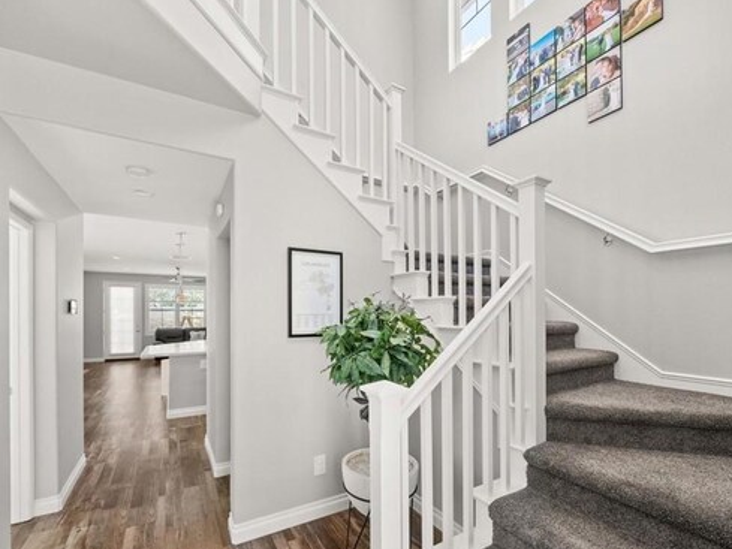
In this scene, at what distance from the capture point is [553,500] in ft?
4.92

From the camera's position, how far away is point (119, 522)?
2.18 meters

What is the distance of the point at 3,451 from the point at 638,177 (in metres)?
3.74

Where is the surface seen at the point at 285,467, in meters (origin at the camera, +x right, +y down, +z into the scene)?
(-0.49, 1.17, 2.15)

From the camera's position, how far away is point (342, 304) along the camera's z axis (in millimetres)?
2426

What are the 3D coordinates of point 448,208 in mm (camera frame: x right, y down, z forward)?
(491, -390, 2239)

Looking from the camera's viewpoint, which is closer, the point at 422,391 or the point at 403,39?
the point at 422,391

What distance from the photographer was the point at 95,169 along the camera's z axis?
2.30 m

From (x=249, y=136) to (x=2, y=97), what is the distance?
1.09m

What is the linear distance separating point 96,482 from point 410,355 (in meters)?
2.74

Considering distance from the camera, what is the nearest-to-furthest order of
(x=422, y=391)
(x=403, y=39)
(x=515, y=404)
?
(x=422, y=391), (x=515, y=404), (x=403, y=39)

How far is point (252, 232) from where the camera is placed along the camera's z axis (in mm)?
2156

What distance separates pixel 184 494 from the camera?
256 cm

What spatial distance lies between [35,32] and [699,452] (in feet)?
10.6

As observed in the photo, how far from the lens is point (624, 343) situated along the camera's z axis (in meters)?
2.26

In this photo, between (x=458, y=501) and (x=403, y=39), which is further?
(x=403, y=39)

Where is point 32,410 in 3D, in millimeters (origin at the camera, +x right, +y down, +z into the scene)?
(-2106, 862, 2233)

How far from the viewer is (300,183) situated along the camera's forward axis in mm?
2337

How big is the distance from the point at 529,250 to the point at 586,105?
148cm

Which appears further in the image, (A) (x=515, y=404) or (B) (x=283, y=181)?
(B) (x=283, y=181)

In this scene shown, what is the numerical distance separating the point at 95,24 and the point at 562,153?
2.77 m

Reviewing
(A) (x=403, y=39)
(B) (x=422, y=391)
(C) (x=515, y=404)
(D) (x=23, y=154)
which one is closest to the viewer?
(B) (x=422, y=391)

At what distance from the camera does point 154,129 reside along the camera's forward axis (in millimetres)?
1973
